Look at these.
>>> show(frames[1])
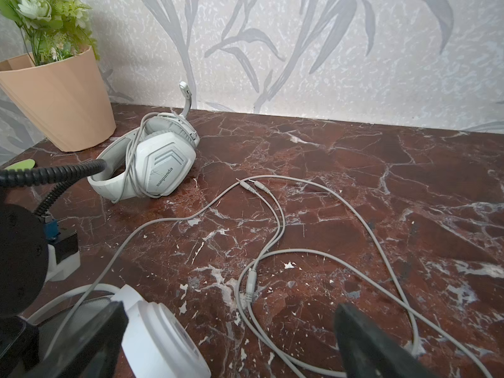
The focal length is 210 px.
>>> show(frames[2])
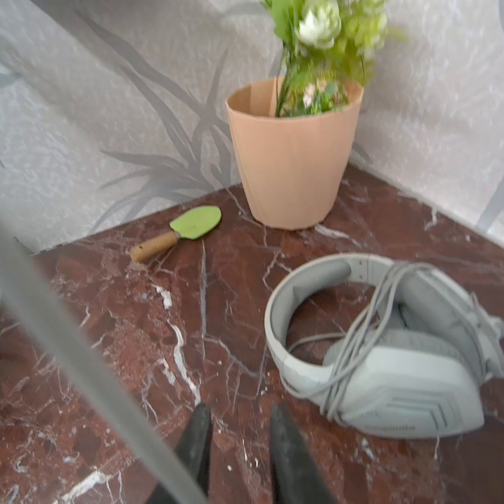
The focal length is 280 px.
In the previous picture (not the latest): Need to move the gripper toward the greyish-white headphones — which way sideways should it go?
left
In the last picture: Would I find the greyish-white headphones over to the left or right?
right
